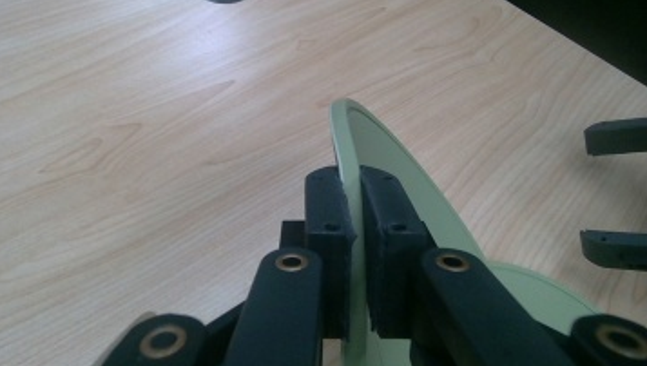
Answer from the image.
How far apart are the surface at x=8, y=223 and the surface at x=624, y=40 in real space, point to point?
23.5 inches

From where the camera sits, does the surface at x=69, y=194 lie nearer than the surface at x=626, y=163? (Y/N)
Y

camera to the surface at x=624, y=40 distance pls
18.0 inches

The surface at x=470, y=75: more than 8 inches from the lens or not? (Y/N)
Y

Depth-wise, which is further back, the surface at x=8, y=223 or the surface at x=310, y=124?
The surface at x=310, y=124

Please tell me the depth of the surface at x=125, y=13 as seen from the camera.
11.8 inches

